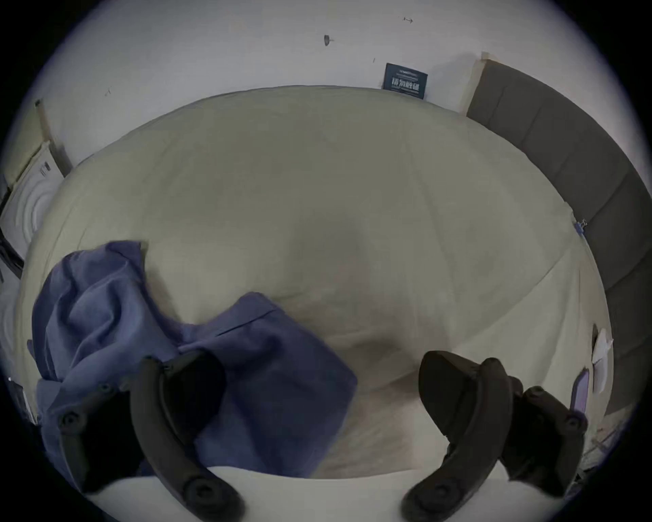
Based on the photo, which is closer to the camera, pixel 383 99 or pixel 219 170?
pixel 219 170

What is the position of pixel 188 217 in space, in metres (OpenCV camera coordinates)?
(-0.104, -0.033, 0.120)

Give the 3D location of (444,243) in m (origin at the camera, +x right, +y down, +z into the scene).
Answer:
(0.084, -0.013, 0.121)

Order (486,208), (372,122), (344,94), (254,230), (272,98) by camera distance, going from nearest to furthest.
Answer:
1. (254,230)
2. (486,208)
3. (372,122)
4. (272,98)
5. (344,94)

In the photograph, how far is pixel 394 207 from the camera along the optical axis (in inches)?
5.21

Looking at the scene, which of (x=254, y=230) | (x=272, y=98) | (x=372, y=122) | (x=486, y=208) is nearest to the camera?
(x=254, y=230)

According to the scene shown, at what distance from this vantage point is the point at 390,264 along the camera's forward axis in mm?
111

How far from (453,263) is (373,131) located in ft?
0.603

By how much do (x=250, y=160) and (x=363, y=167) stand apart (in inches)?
4.04

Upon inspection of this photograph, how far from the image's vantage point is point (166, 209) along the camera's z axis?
4.84 inches

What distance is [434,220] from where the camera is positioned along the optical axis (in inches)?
5.12

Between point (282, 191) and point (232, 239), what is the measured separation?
0.165ft

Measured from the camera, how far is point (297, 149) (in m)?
0.164

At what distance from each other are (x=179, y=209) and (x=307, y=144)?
13.3 cm

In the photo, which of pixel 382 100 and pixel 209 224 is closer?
pixel 209 224

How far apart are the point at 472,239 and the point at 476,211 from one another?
0.042 meters

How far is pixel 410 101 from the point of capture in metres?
0.336

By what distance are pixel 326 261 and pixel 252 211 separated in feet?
0.205

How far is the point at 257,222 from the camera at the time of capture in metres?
0.120

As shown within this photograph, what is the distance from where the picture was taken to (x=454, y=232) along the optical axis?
0.126m

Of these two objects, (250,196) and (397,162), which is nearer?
(250,196)

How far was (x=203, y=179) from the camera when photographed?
14.0 cm

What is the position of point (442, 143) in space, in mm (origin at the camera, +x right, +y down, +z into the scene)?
(166, -167, 208)
